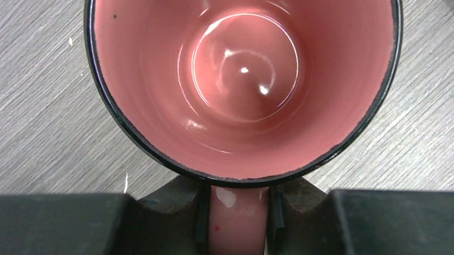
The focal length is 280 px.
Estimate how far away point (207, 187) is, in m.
0.09
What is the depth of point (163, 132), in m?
0.09
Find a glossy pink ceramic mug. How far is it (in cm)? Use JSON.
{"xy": [243, 48], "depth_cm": 12.8}
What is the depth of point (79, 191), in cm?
21.0
